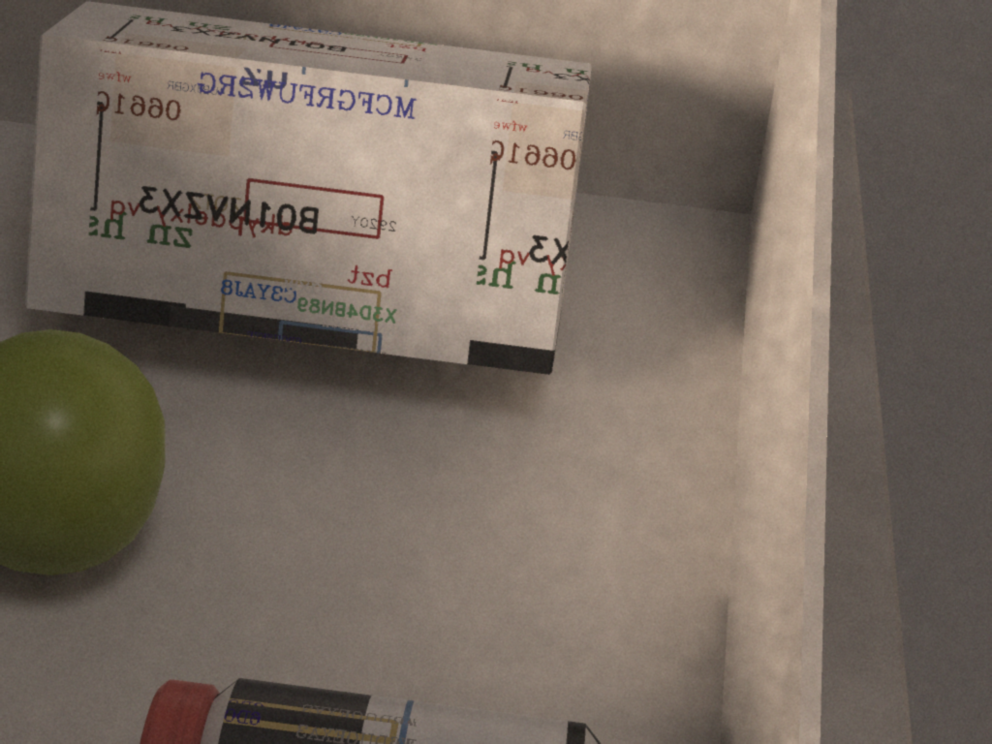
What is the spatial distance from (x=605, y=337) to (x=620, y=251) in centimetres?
4.4

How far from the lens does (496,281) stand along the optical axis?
78.5 cm

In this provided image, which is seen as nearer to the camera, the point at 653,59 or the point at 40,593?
the point at 40,593

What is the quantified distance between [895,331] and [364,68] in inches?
40.62

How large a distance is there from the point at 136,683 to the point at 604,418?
18.1 cm

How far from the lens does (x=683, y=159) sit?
2.896 ft

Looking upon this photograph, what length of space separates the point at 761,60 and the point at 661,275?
0.265 feet

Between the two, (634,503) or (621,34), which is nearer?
(634,503)

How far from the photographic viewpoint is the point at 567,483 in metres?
0.797

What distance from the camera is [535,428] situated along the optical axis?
32.04 inches

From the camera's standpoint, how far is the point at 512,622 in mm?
756

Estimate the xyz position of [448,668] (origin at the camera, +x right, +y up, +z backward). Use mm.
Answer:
(-14, -87, -741)

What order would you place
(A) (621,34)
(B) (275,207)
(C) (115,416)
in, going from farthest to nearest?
(A) (621,34), (B) (275,207), (C) (115,416)

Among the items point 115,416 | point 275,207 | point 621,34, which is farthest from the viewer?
point 621,34

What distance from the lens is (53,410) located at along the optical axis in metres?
0.710

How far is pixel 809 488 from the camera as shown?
1.877ft

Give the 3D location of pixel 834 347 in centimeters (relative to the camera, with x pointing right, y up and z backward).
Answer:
(11.4, 0.8, -85.5)

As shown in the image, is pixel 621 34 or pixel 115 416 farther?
pixel 621 34

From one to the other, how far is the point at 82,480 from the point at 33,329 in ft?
0.431

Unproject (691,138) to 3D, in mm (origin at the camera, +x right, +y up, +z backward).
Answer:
(67, 81, -876)

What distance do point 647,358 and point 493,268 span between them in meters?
0.081

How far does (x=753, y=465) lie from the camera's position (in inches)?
29.06

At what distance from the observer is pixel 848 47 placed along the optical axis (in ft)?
6.517
